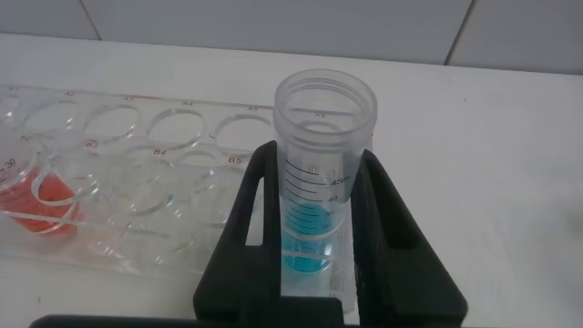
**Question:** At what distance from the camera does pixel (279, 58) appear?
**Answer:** 0.317 m.

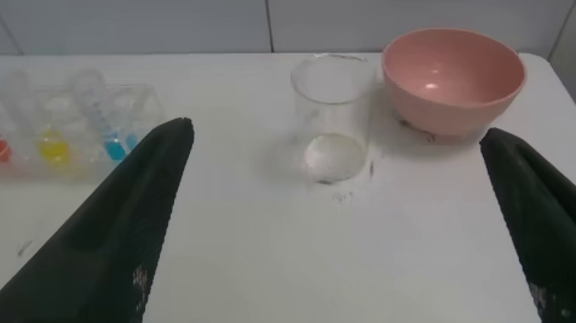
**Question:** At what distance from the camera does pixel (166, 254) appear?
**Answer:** 0.366 m.

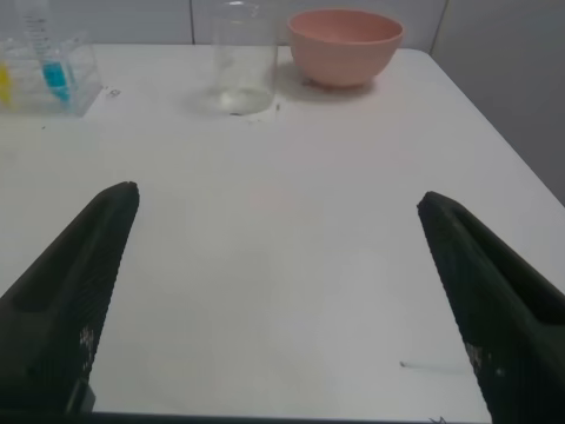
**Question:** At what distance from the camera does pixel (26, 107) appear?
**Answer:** 0.440 m.

